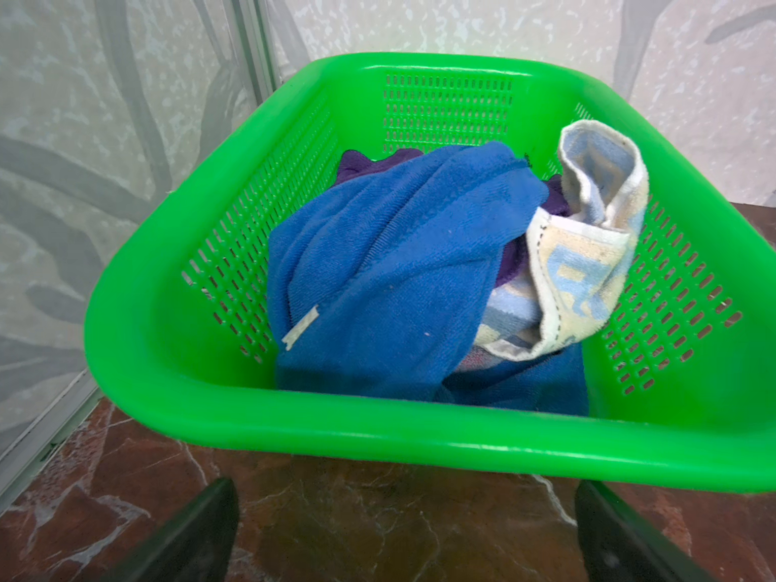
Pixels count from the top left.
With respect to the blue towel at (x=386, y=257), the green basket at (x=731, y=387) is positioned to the right in the frame.
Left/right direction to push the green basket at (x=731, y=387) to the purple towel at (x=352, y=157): left.
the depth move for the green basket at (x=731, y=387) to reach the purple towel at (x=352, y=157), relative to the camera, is farther
